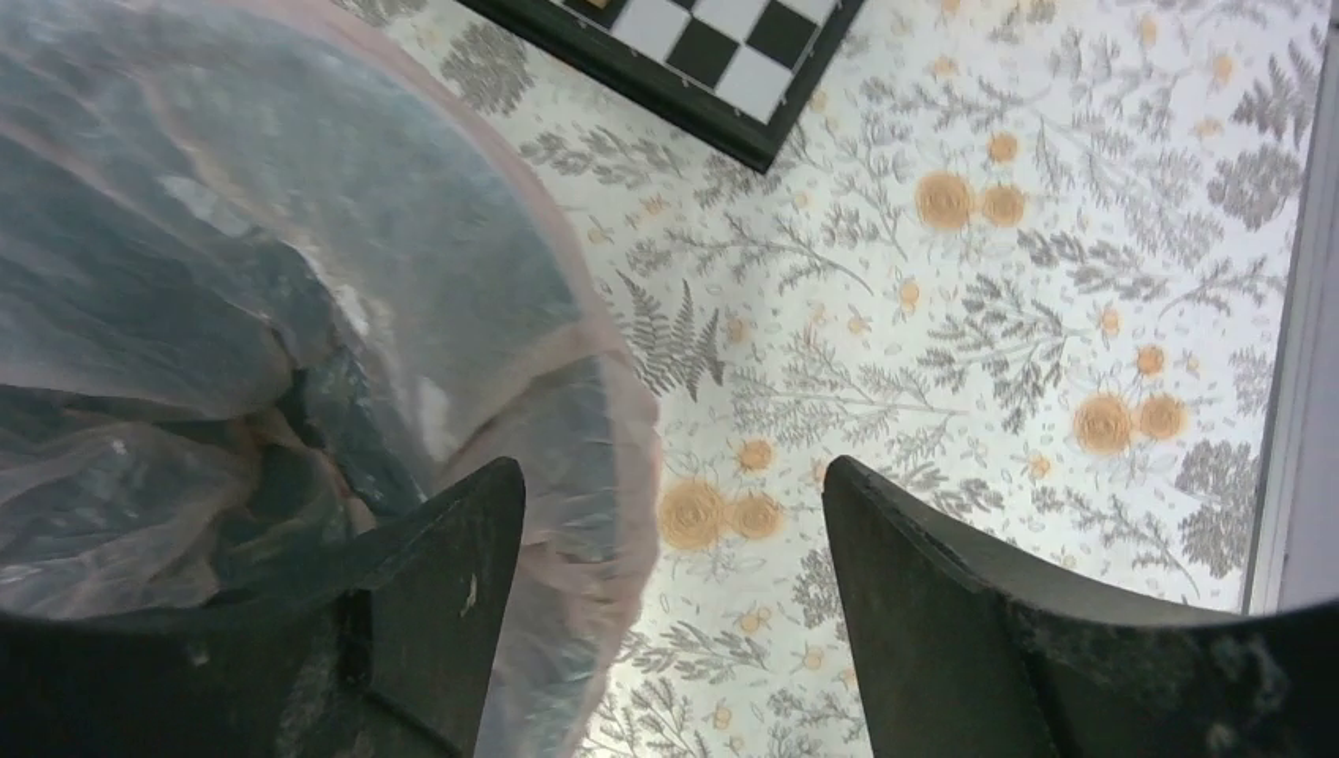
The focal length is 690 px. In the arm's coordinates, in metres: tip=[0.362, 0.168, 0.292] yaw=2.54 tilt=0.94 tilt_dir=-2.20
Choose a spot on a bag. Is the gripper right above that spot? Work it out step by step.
Bag: at (207, 370)
Going straight down, the gripper lands at: (659, 442)
Offset right in the picture: about -0.184 m
Offset up in the picture: about 0.033 m
Picture right, in the arm's axes = (cos(yaw), sin(yaw)) = (cos(2.54), sin(2.54)) = (-0.824, 0.566)
Picture up, in the arm's axes = (-sin(yaw), cos(yaw)) = (-0.566, -0.824)
Move = offset right * picture right + offset up * picture up = -0.184 * (-0.824, 0.566) + 0.033 * (-0.566, -0.824) = (0.133, -0.131) m
Goal = tip + move = (0.362, 0.168) + (0.133, -0.131) = (0.495, 0.037) m
Distance to move = sqrt(0.133^2 + (-0.131)^2) = 0.187 m
Lined up (within 0.02 m)? 0.187 >= 0.02, so no
